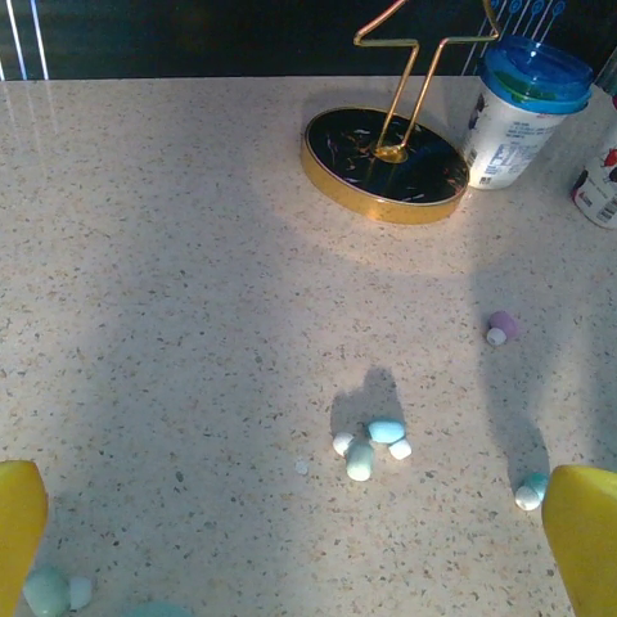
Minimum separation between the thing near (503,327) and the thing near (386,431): 0.110 meters
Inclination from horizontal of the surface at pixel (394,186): 1°
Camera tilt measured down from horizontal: 48°
